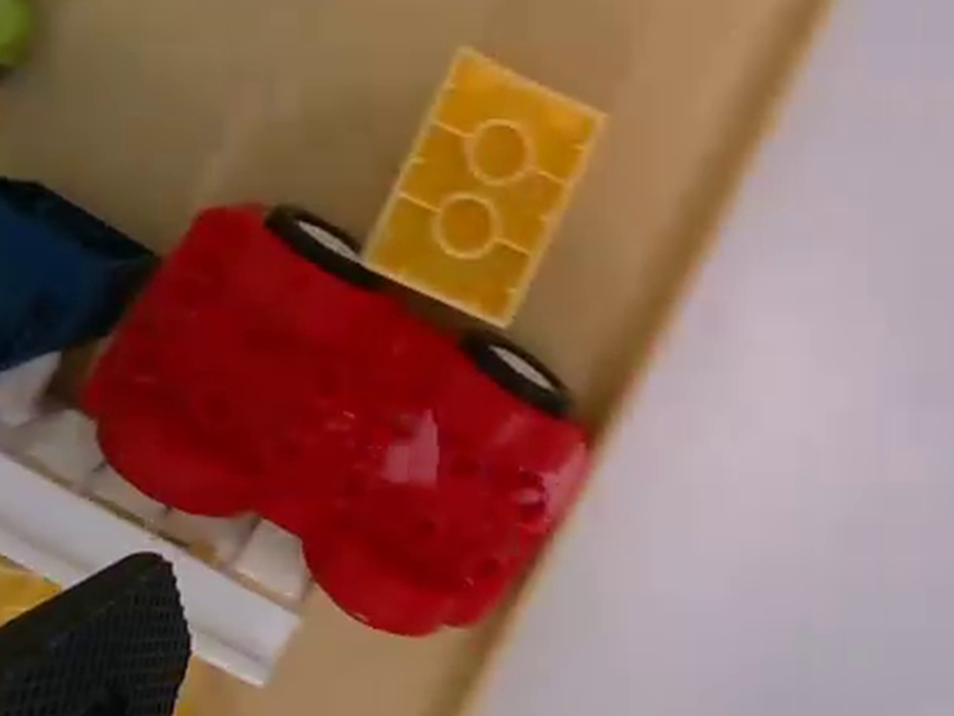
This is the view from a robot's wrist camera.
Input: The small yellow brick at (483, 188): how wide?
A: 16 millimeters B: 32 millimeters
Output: B
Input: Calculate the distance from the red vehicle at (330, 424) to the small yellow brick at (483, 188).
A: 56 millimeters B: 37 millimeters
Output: A
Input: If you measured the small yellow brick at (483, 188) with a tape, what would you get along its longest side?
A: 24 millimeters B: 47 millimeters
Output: B
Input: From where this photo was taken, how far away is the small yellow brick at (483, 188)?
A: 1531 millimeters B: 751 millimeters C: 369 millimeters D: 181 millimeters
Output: D
